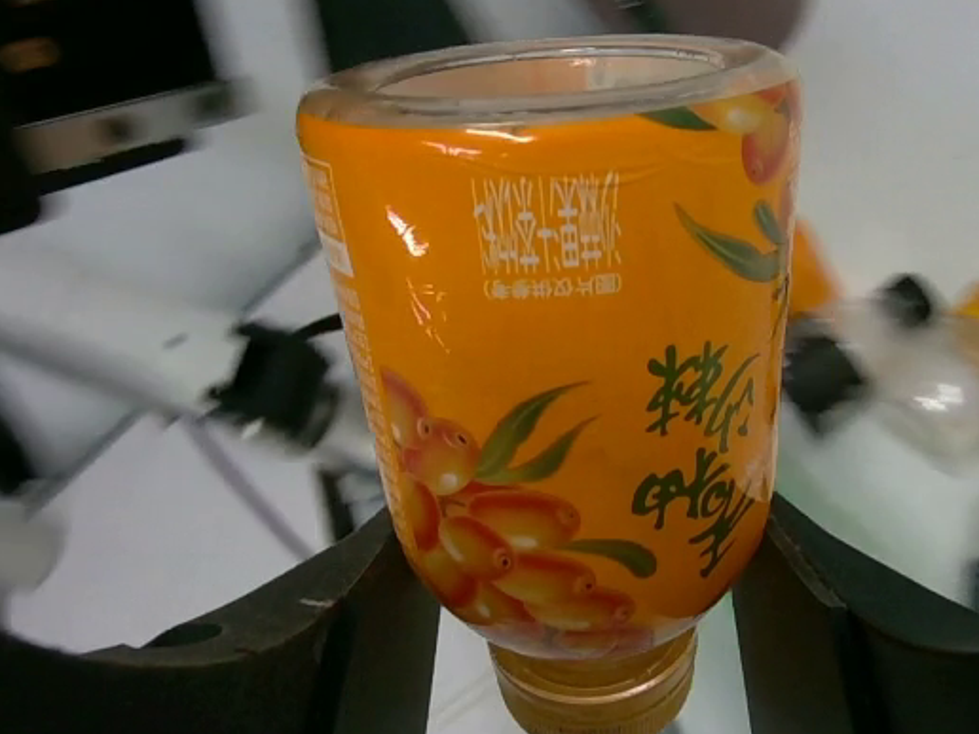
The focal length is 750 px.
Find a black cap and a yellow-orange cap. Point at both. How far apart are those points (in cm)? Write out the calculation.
Black cap: pixel (905, 296), depth ≈ 40.8 cm
Yellow-orange cap: pixel (594, 708), depth ≈ 12.4 cm
Offset in the image plane ≈ 19.7 cm
Depth offset = 40.8 - 12.4 = 28.4 cm
Distance = sqrt(offset in the image plane^2 + depth offset^2) = sqrt(19.7^2 + 28.4^2) = 34.6 cm
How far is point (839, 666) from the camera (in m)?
0.077
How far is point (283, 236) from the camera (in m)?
0.849
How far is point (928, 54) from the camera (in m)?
0.508
